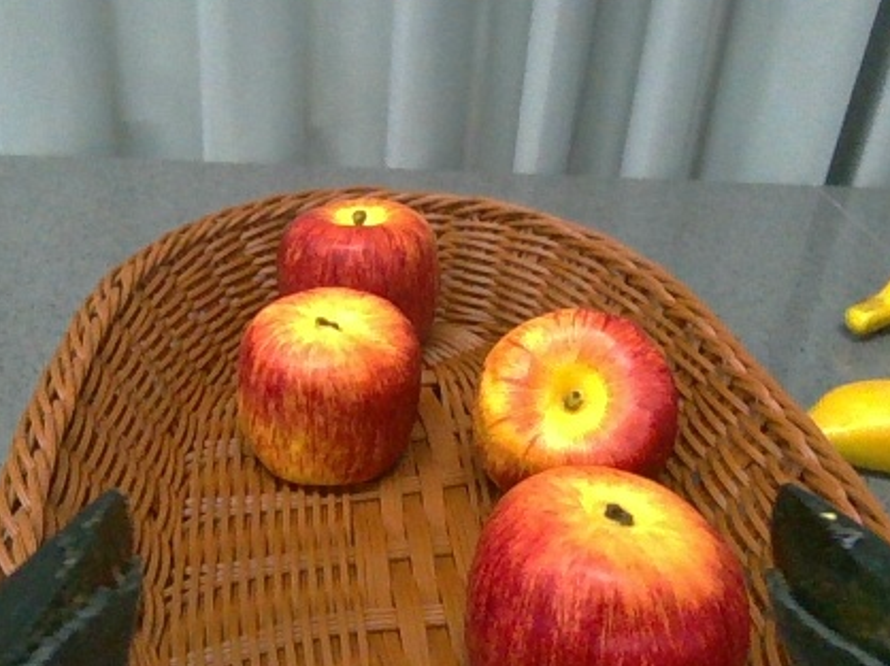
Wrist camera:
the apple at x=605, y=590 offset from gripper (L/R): Right: 4.7 cm
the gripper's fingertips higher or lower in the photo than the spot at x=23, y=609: Higher
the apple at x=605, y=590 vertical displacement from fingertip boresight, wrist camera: Down: 7.8 cm
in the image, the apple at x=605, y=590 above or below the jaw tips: Below
